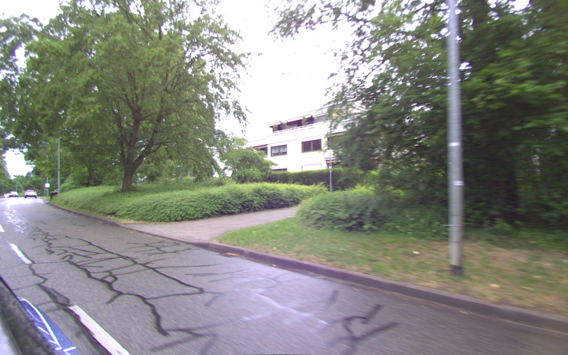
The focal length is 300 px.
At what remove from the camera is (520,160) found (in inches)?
221

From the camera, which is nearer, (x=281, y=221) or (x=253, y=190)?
(x=281, y=221)

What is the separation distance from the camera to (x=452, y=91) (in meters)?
4.66

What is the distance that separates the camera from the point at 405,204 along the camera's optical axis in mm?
8424

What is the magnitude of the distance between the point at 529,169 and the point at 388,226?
300 cm

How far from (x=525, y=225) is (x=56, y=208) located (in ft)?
93.6

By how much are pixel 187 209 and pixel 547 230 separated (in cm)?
1149

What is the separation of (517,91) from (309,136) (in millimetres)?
28898

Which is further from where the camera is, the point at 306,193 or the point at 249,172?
the point at 249,172

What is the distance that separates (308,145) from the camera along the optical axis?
123 ft

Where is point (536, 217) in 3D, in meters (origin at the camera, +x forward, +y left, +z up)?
(6.94, -6.03, -0.93)

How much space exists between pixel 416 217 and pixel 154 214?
398 inches

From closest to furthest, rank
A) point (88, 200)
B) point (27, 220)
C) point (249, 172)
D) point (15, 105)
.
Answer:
point (27, 220) → point (15, 105) → point (88, 200) → point (249, 172)

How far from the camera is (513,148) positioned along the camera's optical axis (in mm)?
5482

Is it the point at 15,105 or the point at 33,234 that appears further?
the point at 15,105

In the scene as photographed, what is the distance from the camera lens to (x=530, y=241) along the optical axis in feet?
18.5

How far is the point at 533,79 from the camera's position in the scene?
4.71 m

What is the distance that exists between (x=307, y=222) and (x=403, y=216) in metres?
2.96

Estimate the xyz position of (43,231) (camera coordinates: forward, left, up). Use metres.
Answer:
(10.38, 8.33, -1.88)

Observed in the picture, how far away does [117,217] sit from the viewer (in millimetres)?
13492

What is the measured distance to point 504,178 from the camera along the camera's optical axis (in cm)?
616

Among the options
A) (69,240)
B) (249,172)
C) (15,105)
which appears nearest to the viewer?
(69,240)

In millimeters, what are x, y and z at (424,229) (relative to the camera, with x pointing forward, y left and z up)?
(6664, -3281, -1169)
